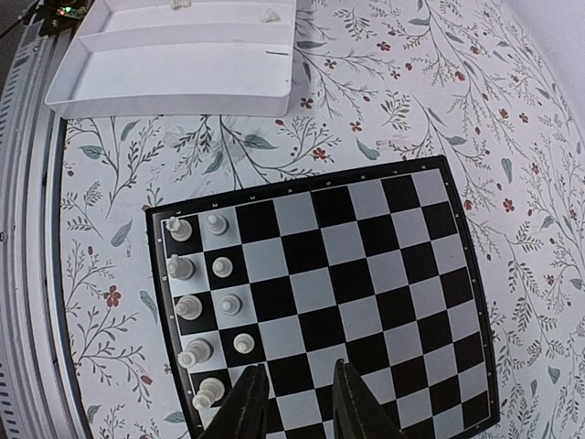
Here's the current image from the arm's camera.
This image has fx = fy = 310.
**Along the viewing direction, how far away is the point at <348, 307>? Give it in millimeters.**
239 millimeters

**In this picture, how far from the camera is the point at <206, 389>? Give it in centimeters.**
20.8 centimeters

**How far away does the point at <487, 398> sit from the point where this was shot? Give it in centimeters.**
22.5 centimeters

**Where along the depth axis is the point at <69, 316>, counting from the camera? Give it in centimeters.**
23.1 centimeters

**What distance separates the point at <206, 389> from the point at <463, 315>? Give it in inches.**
8.9 inches

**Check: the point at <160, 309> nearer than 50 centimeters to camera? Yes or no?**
Yes

